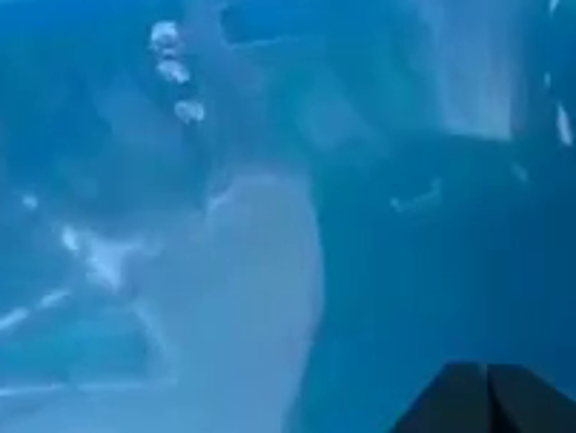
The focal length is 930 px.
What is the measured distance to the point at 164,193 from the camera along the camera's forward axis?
0.126 m

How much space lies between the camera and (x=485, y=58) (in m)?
0.105

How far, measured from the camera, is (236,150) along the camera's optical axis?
0.395ft

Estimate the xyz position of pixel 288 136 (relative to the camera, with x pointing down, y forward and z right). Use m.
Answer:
(-0.010, 0.117, 0.000)

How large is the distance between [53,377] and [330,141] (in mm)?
56

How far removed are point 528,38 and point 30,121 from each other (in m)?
0.069

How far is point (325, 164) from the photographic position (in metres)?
0.115

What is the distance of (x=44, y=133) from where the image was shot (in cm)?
13.3

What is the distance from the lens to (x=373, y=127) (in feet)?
0.366

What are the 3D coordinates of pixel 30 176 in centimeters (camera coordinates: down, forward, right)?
(-0.5, 13.5, -3.5)

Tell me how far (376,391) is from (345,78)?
0.128 feet

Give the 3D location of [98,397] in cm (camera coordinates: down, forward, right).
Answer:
(2.6, 13.6, -2.6)

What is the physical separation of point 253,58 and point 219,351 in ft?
0.127

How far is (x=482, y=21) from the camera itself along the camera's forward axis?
10.4 cm

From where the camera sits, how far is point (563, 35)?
10.0 cm

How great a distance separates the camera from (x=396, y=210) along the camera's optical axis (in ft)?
0.367

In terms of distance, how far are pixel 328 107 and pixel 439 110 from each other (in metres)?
0.014

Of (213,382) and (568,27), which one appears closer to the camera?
(568,27)

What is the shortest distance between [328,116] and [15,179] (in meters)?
0.048
